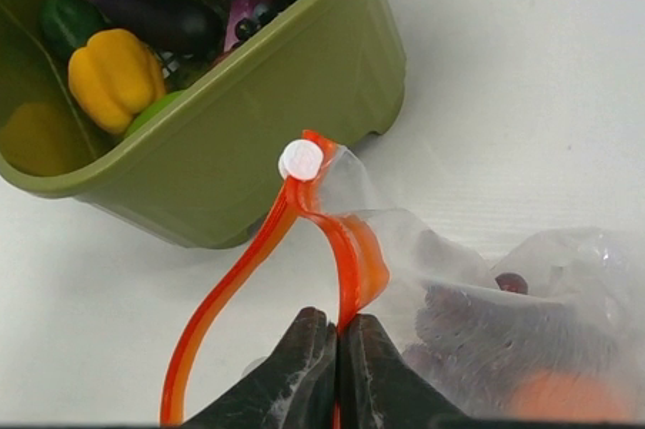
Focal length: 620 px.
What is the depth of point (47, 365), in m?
0.517
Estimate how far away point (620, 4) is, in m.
0.449
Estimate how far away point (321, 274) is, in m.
0.455
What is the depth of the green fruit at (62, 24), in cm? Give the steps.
True size: about 5.4 cm
Edge pixels: (44, 40), (89, 3)
Size in pixels = sqrt((89 - 44)^2 + (40 - 3)^2) = 58 px
Depth = focal length * true size / size in pixels = 620 * 5.4 / 58 = 57.7 cm
